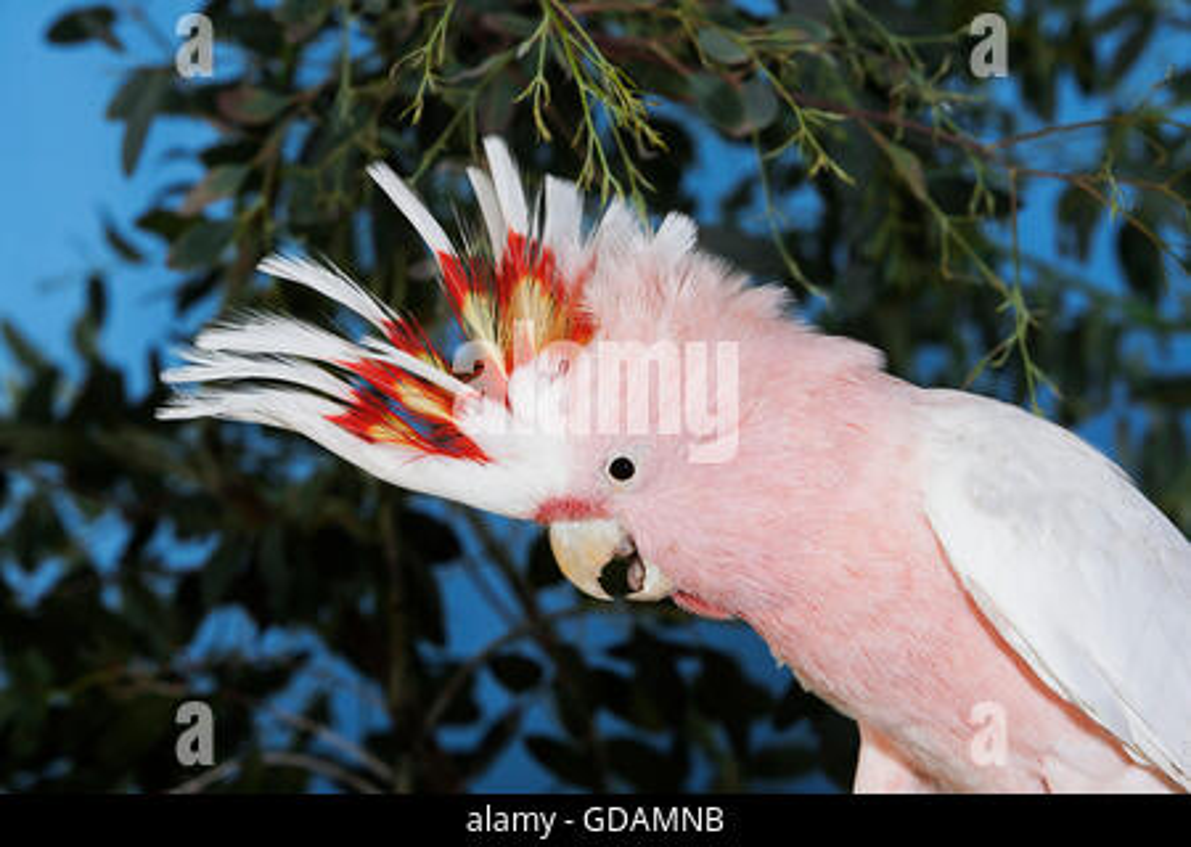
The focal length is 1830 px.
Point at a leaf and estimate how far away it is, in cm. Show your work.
Position in the image: (644, 766)
Edge pixels: (607, 745), (681, 782)
Size in pixels = sqrt((681 - 607)^2 + (782 - 745)^2) = 83 px
Actual size: about 2.8 cm
Depth = focal length * actual size / size in pixels = 1830 * 2.8 / 83 = 61.7 cm
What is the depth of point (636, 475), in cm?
42.2
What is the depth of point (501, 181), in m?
0.428
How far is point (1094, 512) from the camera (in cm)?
44.0
